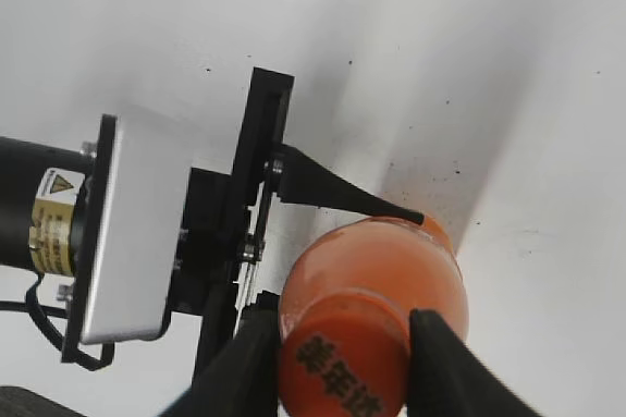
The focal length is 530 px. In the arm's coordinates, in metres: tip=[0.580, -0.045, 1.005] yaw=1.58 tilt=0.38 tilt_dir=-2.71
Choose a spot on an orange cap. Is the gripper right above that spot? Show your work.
Orange cap: pixel (343, 376)
Where the gripper would land: (345, 353)
Offset right in the picture ≈ 0.001 m
Offset up in the picture ≈ -0.002 m
Picture right, in the arm's axes = (cos(yaw), sin(yaw)) = (cos(1.58), sin(1.58)) = (-0.009, 1.000)
Picture up, in the arm's axes = (-sin(yaw), cos(yaw)) = (-1.000, -0.009)
Move = offset right * picture right + offset up * picture up = 0.001 * (-0.009, 1.000) + (-0.002) * (-1.000, -0.009) = (0.002, 0.001) m
New position = tip + move = (0.580, -0.045) + (0.002, 0.001) = (0.582, -0.044) m
Length of the move = sqrt(0.002^2 + 0.001^2) = 0.002 m
Lined up (within 0.02 m)? 0.002 < 0.02, so yes
